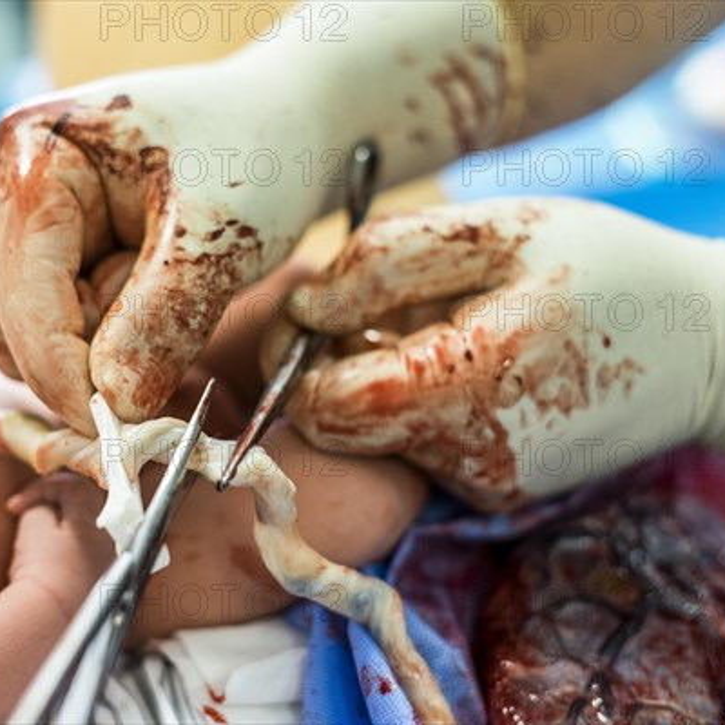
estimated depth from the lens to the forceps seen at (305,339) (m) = 0.381
